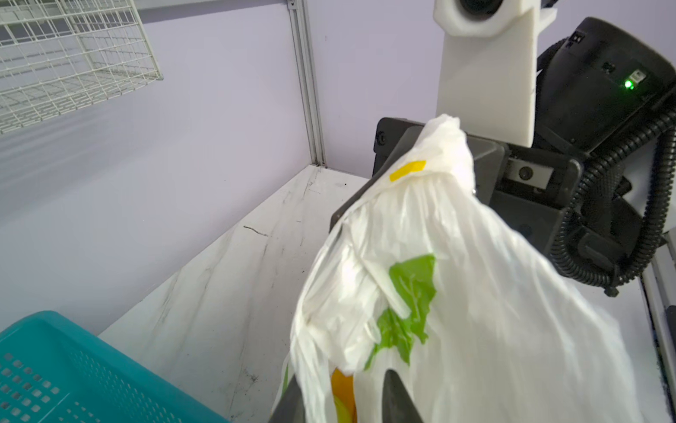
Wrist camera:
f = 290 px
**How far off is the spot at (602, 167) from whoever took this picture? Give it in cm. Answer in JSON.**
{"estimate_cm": 15.3}

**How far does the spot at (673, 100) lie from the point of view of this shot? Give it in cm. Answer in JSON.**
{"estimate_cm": 13.7}

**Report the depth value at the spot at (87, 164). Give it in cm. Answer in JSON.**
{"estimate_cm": 42.3}

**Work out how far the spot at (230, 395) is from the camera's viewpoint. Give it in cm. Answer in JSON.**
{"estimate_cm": 36.7}

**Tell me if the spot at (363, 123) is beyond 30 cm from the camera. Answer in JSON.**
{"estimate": true}

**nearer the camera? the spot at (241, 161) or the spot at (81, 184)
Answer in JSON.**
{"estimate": "spot at (81, 184)"}

